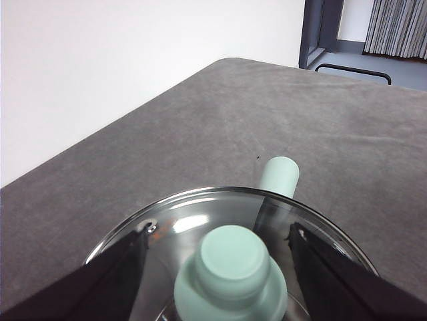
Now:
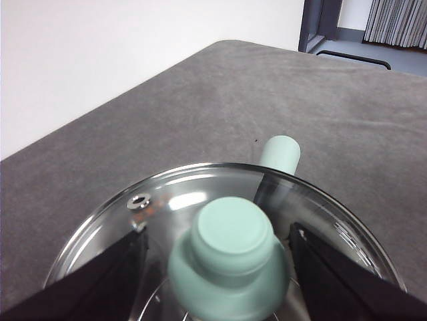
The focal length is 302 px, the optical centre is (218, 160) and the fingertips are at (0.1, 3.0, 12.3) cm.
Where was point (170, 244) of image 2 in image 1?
[176, 265]
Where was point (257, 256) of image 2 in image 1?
[256, 281]
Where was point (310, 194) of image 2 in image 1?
[308, 216]
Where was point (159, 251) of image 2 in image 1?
[166, 273]
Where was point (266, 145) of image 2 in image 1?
[266, 166]
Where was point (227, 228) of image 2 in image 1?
[228, 255]
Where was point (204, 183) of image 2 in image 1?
[207, 206]
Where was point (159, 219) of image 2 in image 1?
[165, 242]
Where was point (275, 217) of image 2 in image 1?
[275, 237]
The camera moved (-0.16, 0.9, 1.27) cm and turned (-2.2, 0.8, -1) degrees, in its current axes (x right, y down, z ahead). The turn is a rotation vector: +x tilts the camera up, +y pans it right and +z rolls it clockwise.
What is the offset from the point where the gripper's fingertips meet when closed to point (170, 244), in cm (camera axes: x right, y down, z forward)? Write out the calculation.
In image 1: (176, 265)
Lens distortion: small
Without the rotation = (176, 265) rotated by (2.2, -0.8, 1) degrees = (171, 252)
Parallax in y = 252 - 244 = 8 px, too small to triangulate
Depth by eye ≈ 17.3 cm
Right of the camera = (x - centre x) · depth / focal length = (170 - 218) · 17.3 / 302 = -2.7 cm
Down from the camera = (y - centre y) · depth / focal length = (244 - 160) · 17.3 / 302 = 4.8 cm
Offset = (right, down, depth) - fingertips = (-2.7, 4.8, 17.3) - (0.1, 3.0, 12.3) = (-2.8, 1.8, 5.0) cm
Would the fingertips close on that exact spot? no
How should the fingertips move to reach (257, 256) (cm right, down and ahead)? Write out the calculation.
In image 1: (256, 281)
Lens distortion: small
Without the rotation = (256, 281) rotated by (2.2, -0.8, 1) degrees = (249, 268)
Parallax in y = 268 - 256 = 12 px
Pixels from centre = 268 - 160 = 108 px
Depth = (focal length · move down - pixels from centre · move ahead) / parallax = (302 · 0.9 - 108 · 1.27) / 12 = (271.8 - 137.16) / 12 = 134.64 / 12 = 11.2 cm
Right of the camera = (x - centre x) · depth / focal length = (257 - 218) · 11.2 / 302 = 1.4 cm
Down from the camera = (y - centre y) · depth / focal length = (256 - 160) · 11.2 / 302 = 3.6 cm
Offset = (right, down, depth) - fingertips = (1.4, 3.6, 11.2) - (0.1, 3.0, 12.3) = (1.3, 0.6, -1.1) cm
Would the fingertips close on that exact spot? yes
